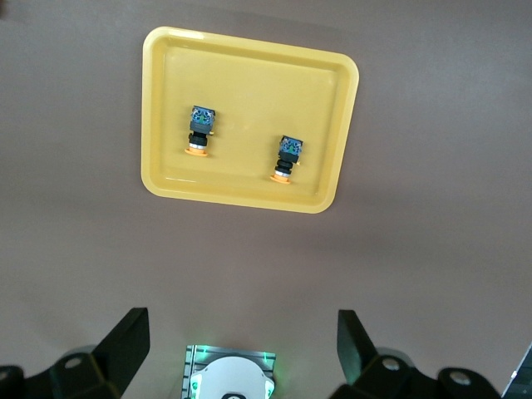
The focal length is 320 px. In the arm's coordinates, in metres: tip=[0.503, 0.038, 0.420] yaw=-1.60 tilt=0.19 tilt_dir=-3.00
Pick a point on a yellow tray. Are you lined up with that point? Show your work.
Yellow tray: at (268, 91)
Where the gripper would land: (251, 164)
Gap right in the picture: about 0.031 m
Gap up in the picture: about 0.122 m
Picture right, in the arm's axes = (cos(yaw), sin(yaw)) = (cos(-1.60), sin(-1.60)) = (-0.029, -1.000)
Picture up, in the arm's axes = (-sin(yaw), cos(yaw)) = (1.000, -0.029)
Move = gap right * picture right + gap up * picture up = 0.031 * (-0.029, -1.000) + 0.122 * (1.000, -0.029) = (0.121, -0.035) m
Target = tip + move = (0.503, 0.038) + (0.121, -0.035) = (0.624, 0.003) m
Length of the move = sqrt(0.121^2 + (-0.035)^2) = 0.126 m
Lined up (within 0.02 m)? 0.126 >= 0.02, so no
